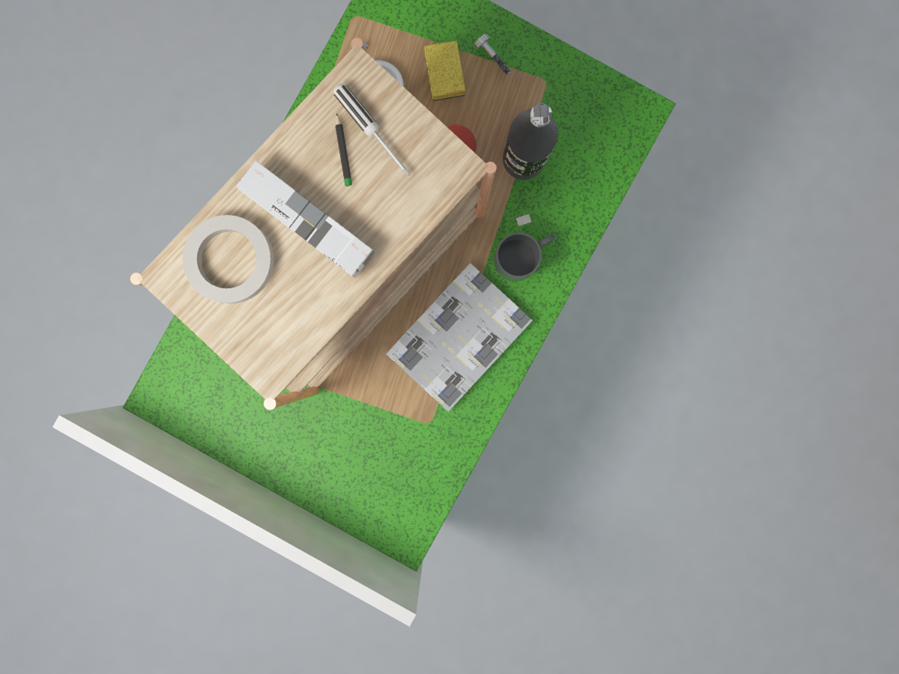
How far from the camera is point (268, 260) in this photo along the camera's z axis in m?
1.17

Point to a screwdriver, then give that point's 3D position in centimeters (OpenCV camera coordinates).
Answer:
(362, 117), at (-11.2, -28.2, 117.5)

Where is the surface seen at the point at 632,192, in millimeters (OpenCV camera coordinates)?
(456, -359, 2275)

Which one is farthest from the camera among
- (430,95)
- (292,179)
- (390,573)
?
(430,95)

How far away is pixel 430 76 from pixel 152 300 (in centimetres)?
105.5

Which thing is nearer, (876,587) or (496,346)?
(496,346)

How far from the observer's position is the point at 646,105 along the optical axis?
160.4 cm

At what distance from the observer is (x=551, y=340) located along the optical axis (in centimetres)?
226.9

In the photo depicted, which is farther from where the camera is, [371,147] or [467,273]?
[467,273]

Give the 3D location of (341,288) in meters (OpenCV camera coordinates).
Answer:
(-0.140, -0.063, 1.191)

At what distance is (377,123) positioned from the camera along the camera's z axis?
1.20 m

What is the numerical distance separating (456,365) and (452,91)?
0.47 meters

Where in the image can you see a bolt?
(491, 52)

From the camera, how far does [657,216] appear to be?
227.4 centimetres

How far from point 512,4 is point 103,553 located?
66.95 inches

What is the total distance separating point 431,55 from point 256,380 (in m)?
0.70

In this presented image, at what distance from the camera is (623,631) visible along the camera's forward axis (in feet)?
7.41

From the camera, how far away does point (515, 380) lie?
159.7 centimetres

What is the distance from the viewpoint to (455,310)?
5.158 feet
